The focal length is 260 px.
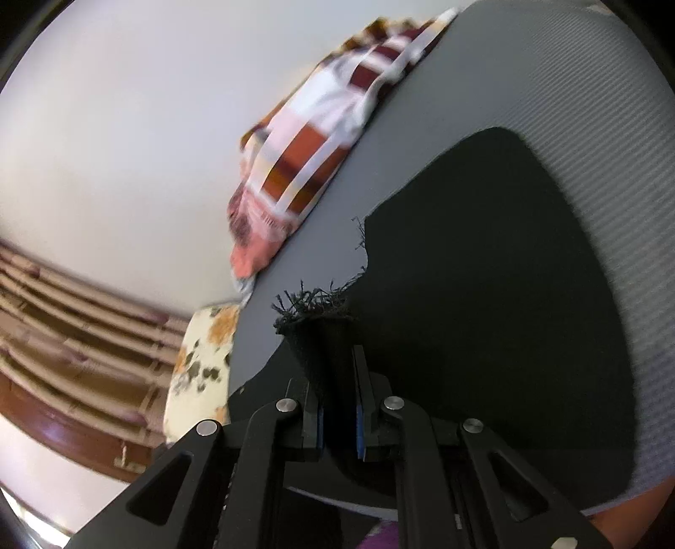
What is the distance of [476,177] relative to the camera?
17.2 cm

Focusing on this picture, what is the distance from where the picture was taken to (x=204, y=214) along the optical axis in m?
0.728

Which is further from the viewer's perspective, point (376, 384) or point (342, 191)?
point (342, 191)

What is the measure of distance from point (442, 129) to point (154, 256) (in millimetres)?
1047

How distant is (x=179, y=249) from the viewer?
83.7 cm

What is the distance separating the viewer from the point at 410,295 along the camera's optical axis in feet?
0.648

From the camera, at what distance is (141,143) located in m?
0.491

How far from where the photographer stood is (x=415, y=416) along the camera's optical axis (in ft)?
0.234

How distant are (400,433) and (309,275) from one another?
36.3cm

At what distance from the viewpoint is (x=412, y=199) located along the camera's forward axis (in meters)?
0.237

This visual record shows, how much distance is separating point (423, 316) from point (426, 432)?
0.406 ft

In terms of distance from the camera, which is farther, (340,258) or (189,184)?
(189,184)

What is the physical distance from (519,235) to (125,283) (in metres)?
1.417

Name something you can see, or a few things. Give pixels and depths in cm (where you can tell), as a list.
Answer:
- curtain [75,337]
- pants [507,295]: 12.9 cm

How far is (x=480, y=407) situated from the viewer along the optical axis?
11.8cm

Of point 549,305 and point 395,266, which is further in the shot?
point 395,266

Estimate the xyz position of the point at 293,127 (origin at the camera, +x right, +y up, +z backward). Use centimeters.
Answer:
(-7.8, 28.7, -40.4)

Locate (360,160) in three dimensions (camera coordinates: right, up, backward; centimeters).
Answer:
(3.9, 20.0, -37.7)
